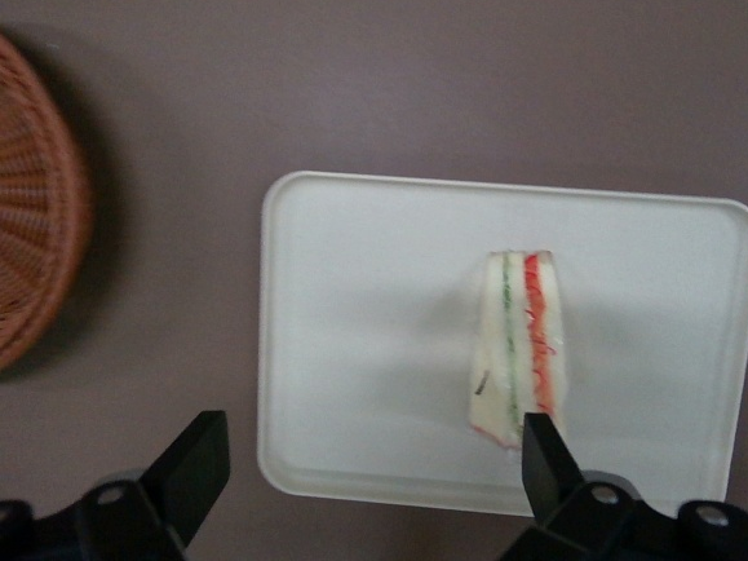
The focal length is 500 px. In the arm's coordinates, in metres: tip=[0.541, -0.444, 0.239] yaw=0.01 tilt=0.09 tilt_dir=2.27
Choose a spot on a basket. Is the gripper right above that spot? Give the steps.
Basket: at (44, 185)
Where the gripper would land: (416, 295)
Gap right in the image ≈ -0.283 m
Gap up in the image ≈ 0.089 m
Image right, in the arm's axes = (cos(yaw), sin(yaw)) = (cos(0.01), sin(0.01)) = (1.000, 0.010)
Image up, in the arm's axes = (-sin(yaw), cos(yaw)) = (-0.010, 1.000)
Move = gap right × image right + gap up × image up = -0.283 × (1.000, 0.010) + 0.089 × (-0.010, 1.000) = (-0.284, 0.086) m
Goal = tip + move = (0.541, -0.444) + (-0.284, 0.086) = (0.257, -0.358) m
Distance to move = √((-0.284)² + 0.086²) = 0.297 m
Lined up (within 0.02 m)? 0.297 ≥ 0.02, so no
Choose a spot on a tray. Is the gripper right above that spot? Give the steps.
Tray: at (375, 260)
Where the gripper would land: (416, 295)
Gap right in the image ≈ -0.032 m
Gap up in the image ≈ 0.027 m
Image right, in the arm's axes = (cos(yaw), sin(yaw)) = (cos(0.01), sin(0.01)) = (1.000, 0.010)
Image up, in the arm's axes = (-sin(yaw), cos(yaw)) = (-0.010, 1.000)
Move = gap right × image right + gap up × image up = -0.032 × (1.000, 0.010) + 0.027 × (-0.010, 1.000) = (-0.032, 0.027) m
Goal = tip + move = (0.541, -0.444) + (-0.032, 0.027) = (0.509, -0.417) m
Distance to move = √((-0.032)² + 0.027²) = 0.042 m
Lined up (within 0.02 m)? 0.042 ≥ 0.02, so no
